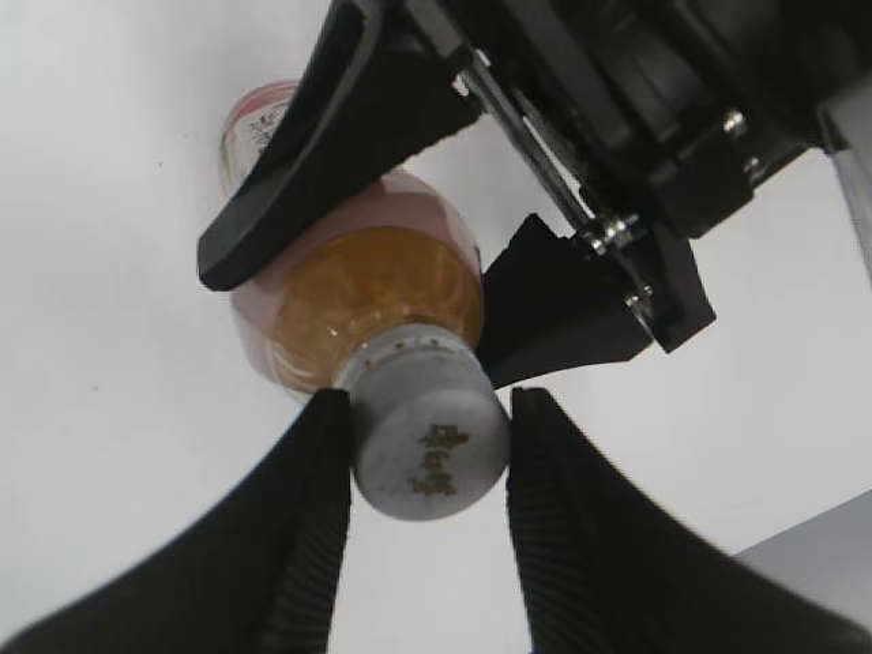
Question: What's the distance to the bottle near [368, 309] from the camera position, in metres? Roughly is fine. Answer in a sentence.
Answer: Seen from the camera, the bottle near [368, 309] lies at a depth of 0.14 m.

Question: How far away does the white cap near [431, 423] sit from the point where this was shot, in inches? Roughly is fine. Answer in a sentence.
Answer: The camera sees the white cap near [431, 423] at a depth of 4 in.

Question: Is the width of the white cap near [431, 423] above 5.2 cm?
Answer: No.

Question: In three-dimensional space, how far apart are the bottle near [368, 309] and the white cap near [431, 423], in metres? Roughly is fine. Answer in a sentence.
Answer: Between the bottle near [368, 309] and the white cap near [431, 423], the distance is 0.04 m.

